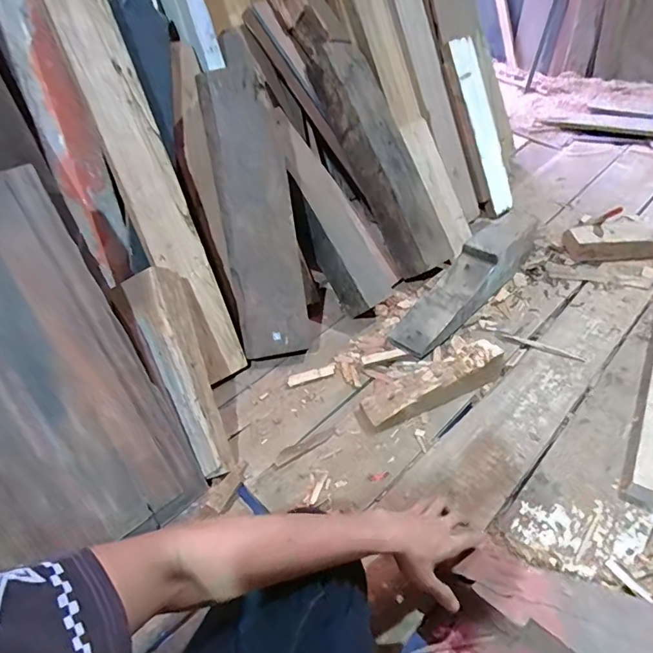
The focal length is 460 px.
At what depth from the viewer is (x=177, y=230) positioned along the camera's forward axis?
0.938m

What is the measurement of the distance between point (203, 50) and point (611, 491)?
1.126m

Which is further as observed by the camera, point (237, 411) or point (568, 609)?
point (237, 411)

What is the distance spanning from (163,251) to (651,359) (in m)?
1.032

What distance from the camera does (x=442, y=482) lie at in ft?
2.626

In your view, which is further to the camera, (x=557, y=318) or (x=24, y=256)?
(x=557, y=318)

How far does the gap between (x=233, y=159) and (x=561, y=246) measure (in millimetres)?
967

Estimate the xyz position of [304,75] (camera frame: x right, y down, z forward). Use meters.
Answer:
(-0.058, -0.655, 1.210)

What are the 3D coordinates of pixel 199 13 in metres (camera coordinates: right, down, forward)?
(-0.258, -0.638, 0.945)

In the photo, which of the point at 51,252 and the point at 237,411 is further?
the point at 237,411

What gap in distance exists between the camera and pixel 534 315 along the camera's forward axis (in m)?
1.146

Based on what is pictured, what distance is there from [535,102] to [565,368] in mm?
1804

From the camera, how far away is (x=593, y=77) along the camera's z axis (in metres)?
2.256

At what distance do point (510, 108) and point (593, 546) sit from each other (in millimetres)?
2143

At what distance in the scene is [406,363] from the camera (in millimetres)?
1025

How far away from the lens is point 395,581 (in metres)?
0.678

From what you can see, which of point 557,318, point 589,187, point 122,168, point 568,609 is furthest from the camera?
point 589,187

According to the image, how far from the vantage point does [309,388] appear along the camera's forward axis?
1.005 m

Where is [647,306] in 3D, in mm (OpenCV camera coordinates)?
(779, -48, 1127)

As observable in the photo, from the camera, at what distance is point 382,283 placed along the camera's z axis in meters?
1.214

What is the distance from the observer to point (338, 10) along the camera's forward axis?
117.9 centimetres

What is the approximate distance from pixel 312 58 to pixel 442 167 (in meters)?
0.472

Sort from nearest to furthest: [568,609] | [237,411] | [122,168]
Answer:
[568,609], [122,168], [237,411]
